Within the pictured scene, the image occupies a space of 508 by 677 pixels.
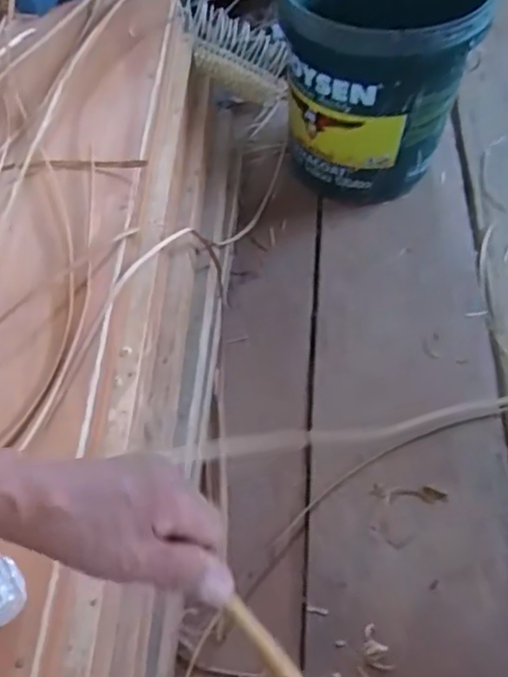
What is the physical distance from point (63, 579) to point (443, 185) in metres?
0.969

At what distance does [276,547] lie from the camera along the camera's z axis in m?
0.790

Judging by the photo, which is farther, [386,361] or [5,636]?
[386,361]

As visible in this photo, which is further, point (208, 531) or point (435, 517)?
point (435, 517)

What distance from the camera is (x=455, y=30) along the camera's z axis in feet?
2.930

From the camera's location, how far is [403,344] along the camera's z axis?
0.980m

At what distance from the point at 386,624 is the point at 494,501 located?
22.2 centimetres

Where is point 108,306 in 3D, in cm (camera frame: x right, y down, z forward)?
(-13.9, -3.1, 58.8)

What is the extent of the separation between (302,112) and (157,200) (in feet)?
1.270

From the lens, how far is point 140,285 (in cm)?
68.9

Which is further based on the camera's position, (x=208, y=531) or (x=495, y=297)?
(x=495, y=297)

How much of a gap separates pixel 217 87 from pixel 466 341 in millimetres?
724

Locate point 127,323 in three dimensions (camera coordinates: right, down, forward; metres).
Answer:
(-0.136, -0.016, 0.664)

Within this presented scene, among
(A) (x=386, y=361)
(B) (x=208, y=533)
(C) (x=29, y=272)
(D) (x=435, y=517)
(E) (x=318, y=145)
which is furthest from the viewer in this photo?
(E) (x=318, y=145)

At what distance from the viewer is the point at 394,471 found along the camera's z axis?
0.831 meters

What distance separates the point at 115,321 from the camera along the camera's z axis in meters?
0.643

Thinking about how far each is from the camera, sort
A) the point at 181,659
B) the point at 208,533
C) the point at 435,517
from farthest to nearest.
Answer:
the point at 435,517, the point at 181,659, the point at 208,533

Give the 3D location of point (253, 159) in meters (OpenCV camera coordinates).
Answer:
(-0.002, -0.348, 1.222)

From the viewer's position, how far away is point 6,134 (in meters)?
0.758

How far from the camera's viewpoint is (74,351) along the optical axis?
57.2cm

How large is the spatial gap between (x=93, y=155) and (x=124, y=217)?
0.354ft

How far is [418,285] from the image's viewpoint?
1.042 m

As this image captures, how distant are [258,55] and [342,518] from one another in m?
0.914
